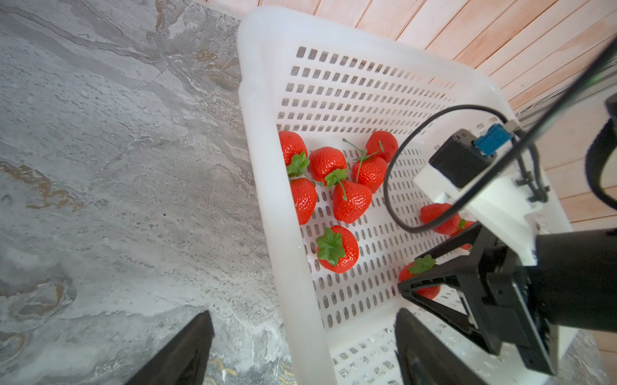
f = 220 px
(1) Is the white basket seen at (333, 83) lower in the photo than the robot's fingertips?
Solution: no
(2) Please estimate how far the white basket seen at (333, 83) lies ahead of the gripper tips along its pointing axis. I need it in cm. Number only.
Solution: 15.4
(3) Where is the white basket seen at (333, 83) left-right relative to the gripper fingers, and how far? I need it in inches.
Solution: 1.1 to the right
